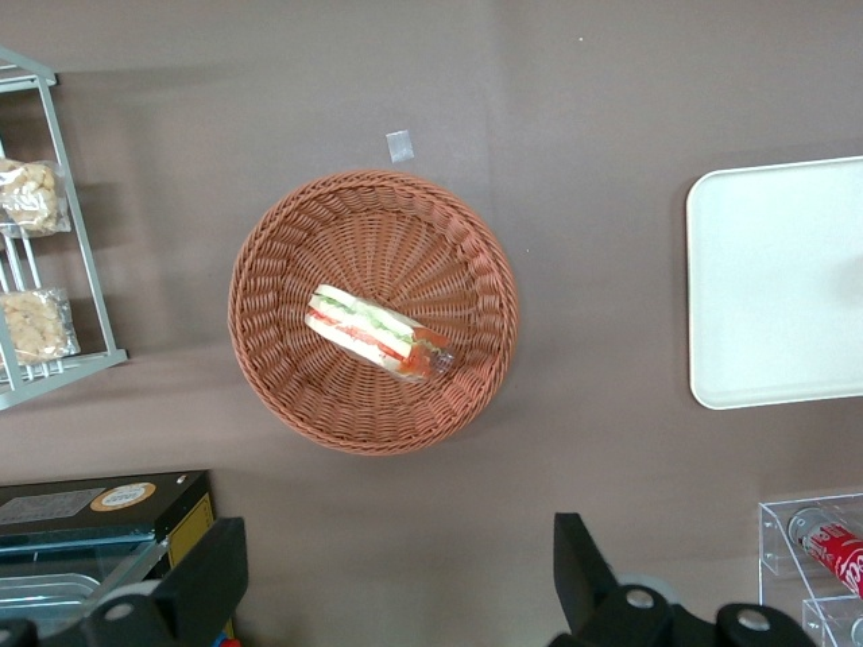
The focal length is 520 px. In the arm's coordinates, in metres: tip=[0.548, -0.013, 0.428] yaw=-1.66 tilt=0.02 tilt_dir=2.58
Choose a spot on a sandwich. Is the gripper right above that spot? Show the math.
Sandwich: at (371, 332)
Where the gripper would land: (426, 308)
Gap right in the image: about -0.049 m
Gap up in the image: about -0.010 m
Image right, in the arm's axes = (cos(yaw), sin(yaw)) = (cos(-1.66), sin(-1.66)) = (-0.089, -0.996)
Image up, in the arm's axes = (-sin(yaw), cos(yaw)) = (0.996, -0.089)
Move = gap right * image right + gap up * image up = -0.049 * (-0.089, -0.996) + (-0.010) * (0.996, -0.089) = (-0.006, 0.050) m
Goal = tip + move = (0.548, -0.013) + (-0.006, 0.050) = (0.542, 0.037) m
Distance to move = sqrt((-0.006)^2 + 0.050^2) = 0.050 m
Lined up (within 0.02 m)? 0.050 >= 0.02, so no
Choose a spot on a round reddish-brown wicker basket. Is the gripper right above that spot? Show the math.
Round reddish-brown wicker basket: at (283, 256)
Where the gripper would land: (426, 308)
Gap right in the image: about -0.151 m
Gap up in the image: about 0.058 m
Image right, in the arm's axes = (cos(yaw), sin(yaw)) = (cos(-1.66), sin(-1.66)) = (-0.089, -0.996)
Image up, in the arm's axes = (-sin(yaw), cos(yaw)) = (0.996, -0.089)
Move = gap right * image right + gap up * image up = -0.151 * (-0.089, -0.996) + 0.058 * (0.996, -0.089) = (0.071, 0.145) m
Goal = tip + move = (0.548, -0.013) + (0.071, 0.145) = (0.619, 0.132) m
Distance to move = sqrt(0.071^2 + 0.145^2) = 0.161 m
Lined up (within 0.02 m)? 0.161 >= 0.02, so no
